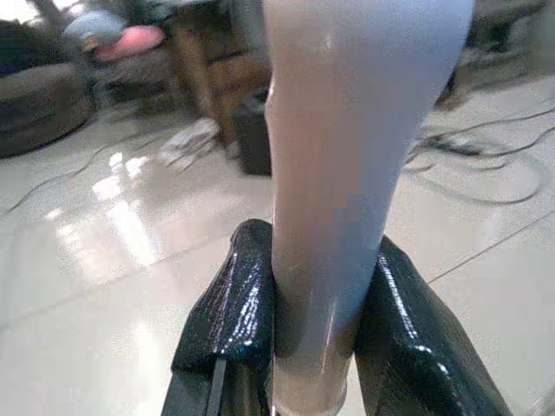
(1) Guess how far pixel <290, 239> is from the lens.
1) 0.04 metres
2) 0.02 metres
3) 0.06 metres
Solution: 3) 0.06 metres
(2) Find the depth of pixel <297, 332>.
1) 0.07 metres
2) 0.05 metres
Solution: 1) 0.07 metres
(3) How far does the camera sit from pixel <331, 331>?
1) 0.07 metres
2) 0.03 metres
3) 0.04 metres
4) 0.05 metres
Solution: 1) 0.07 metres
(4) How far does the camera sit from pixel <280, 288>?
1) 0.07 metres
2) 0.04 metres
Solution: 1) 0.07 metres
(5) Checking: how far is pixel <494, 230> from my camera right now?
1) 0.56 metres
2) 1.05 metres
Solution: 2) 1.05 metres
